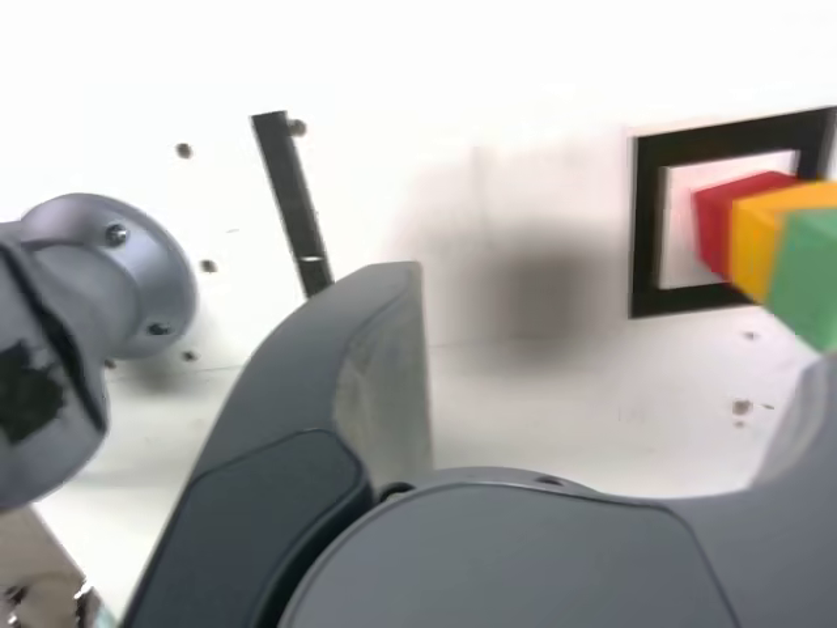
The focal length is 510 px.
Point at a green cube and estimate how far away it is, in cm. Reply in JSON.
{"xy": [803, 287], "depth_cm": 19.5}
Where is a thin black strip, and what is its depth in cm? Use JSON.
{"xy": [280, 157], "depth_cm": 26.7}
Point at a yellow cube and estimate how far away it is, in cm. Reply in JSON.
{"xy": [756, 216], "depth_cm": 21.2}
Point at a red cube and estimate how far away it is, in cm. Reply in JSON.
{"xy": [713, 202], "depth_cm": 24.6}
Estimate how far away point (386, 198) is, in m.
0.275
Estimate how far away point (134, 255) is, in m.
0.280
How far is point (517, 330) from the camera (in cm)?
31.1
